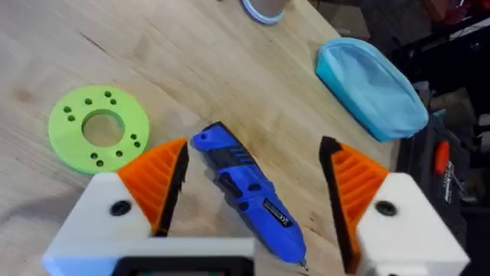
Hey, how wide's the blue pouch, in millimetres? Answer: 100
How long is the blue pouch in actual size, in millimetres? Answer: 223
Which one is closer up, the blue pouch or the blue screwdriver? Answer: blue screwdriver
